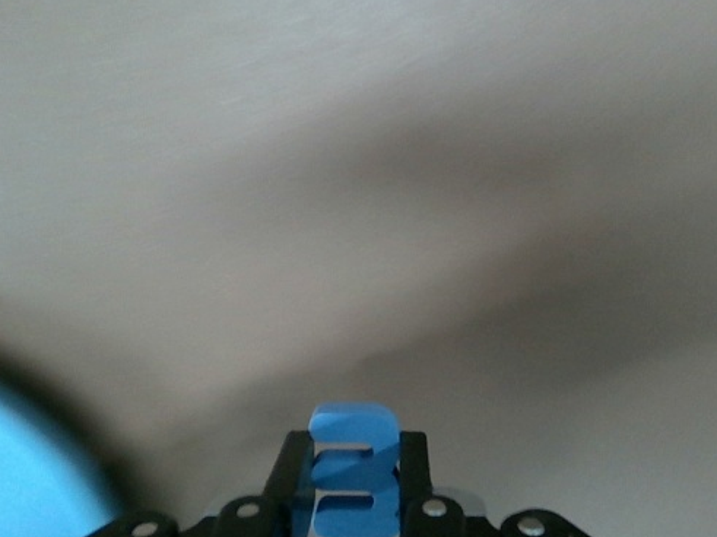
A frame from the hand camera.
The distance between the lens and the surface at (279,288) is 0.195 meters.
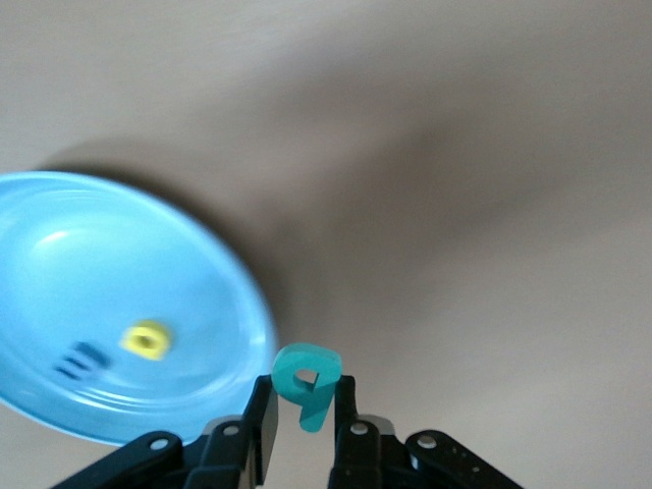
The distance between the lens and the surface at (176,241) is 0.213 meters.
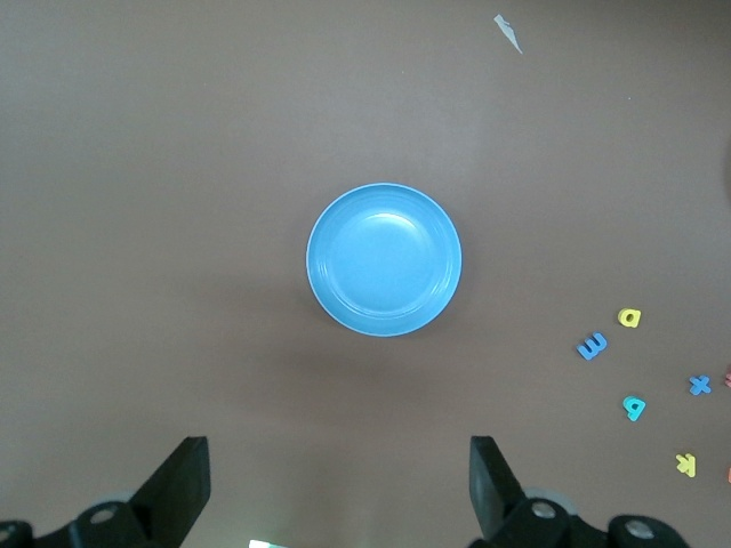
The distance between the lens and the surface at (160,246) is 0.592 meters.
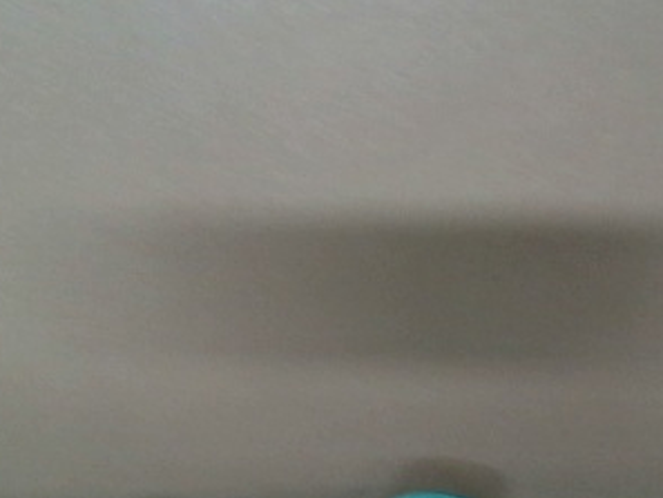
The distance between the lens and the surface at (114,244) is 0.186 meters.
